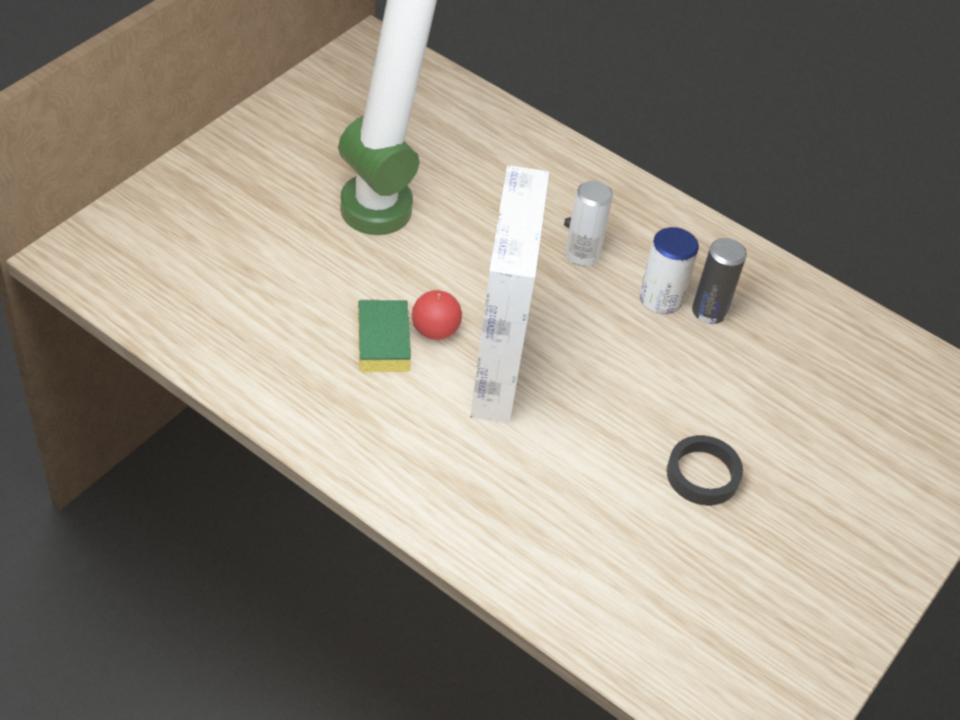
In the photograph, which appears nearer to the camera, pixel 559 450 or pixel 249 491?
pixel 559 450

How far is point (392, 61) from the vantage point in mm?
1951

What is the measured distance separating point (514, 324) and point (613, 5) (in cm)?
205.1

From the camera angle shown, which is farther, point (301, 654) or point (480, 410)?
point (301, 654)

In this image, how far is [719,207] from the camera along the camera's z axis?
3185mm

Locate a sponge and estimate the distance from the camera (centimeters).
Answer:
(384, 336), 198.3 centimeters

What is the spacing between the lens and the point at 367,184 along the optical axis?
81.98 inches

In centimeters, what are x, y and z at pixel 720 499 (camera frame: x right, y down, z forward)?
(31.7, 18.4, 188.2)

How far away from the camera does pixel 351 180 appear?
2.174m

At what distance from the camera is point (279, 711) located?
91.47 inches

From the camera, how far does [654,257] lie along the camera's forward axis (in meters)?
2.032

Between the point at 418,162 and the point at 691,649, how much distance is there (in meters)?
0.808

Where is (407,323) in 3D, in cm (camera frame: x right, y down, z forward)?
(-10.2, -5.1, 200.2)

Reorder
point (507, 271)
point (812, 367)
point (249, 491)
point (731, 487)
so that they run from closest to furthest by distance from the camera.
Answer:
point (507, 271) → point (731, 487) → point (812, 367) → point (249, 491)

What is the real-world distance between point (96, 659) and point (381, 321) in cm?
81.7

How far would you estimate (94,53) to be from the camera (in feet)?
6.476

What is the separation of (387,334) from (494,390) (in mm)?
189

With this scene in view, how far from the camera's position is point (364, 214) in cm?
213.0
